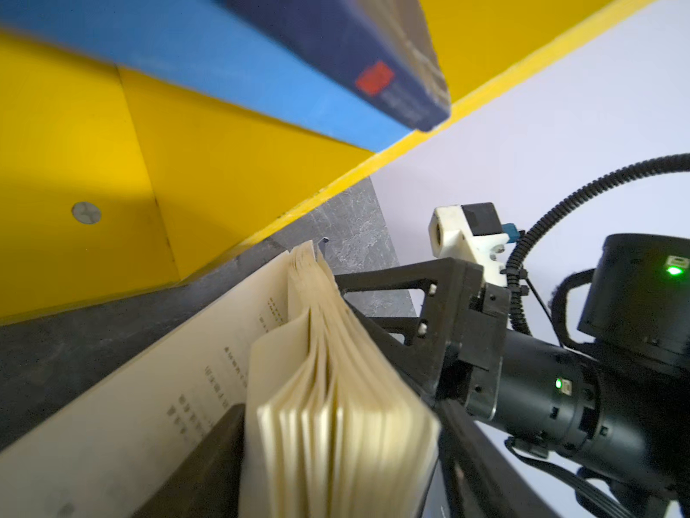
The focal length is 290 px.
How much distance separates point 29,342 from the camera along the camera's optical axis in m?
0.108

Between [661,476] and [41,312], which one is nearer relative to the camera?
[41,312]

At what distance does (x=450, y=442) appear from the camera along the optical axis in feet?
0.275

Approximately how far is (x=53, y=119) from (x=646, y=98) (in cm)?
49.4

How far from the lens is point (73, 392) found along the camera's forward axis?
0.113 metres

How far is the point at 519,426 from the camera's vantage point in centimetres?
15.5

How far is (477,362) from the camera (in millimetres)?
136

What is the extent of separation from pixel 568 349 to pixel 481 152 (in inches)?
11.13

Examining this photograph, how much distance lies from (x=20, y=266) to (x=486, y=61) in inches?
6.37

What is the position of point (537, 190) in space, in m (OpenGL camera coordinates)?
(0.235, 0.078, -0.360)

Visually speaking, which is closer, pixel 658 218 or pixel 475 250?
pixel 475 250

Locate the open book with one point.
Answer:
[337,404]

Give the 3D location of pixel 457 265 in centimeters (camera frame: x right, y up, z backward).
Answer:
(5.5, -0.3, -14.5)

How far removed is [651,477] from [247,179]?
22.3cm

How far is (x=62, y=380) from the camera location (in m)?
0.112

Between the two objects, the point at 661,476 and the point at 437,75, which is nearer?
the point at 437,75

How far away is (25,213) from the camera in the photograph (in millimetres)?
108

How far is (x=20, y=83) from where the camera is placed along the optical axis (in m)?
0.119
